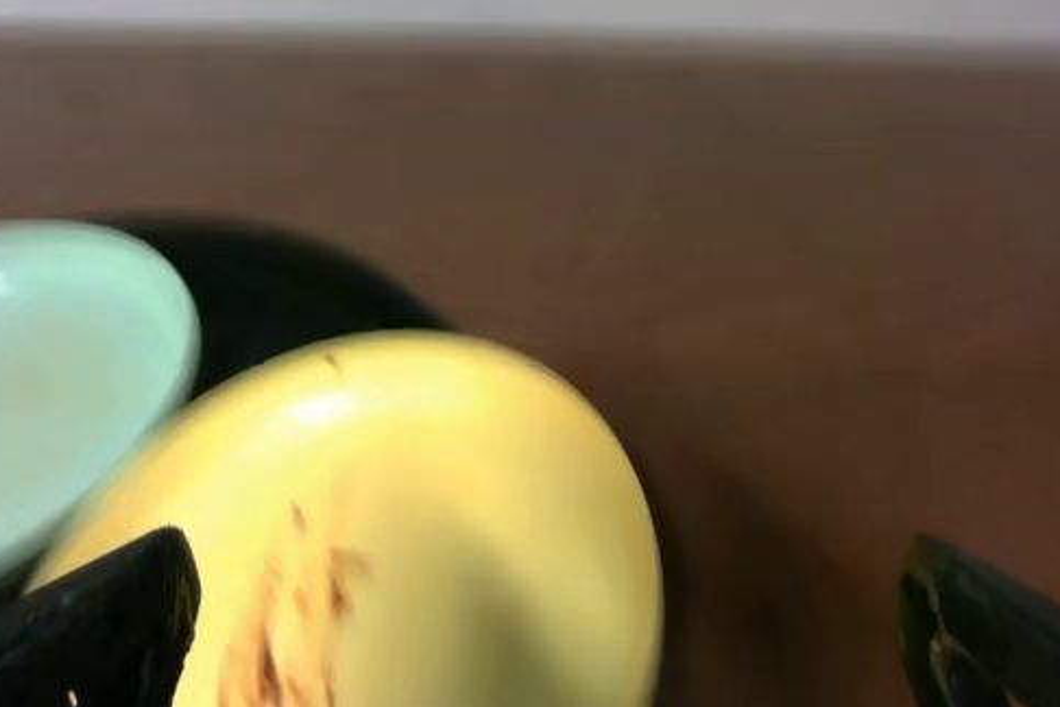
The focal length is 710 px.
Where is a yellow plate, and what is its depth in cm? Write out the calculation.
Location: (435, 535)
Endpoints: (66, 531), (653, 531)
Apparent size = 653 - 66 = 587 px
Actual size ≈ 18.1 cm
Distance = focal length * actual size / apparent size = 710 * 18.1 / 587 = 21.9 cm
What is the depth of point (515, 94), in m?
0.48
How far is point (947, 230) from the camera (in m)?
0.38
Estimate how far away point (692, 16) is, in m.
0.55
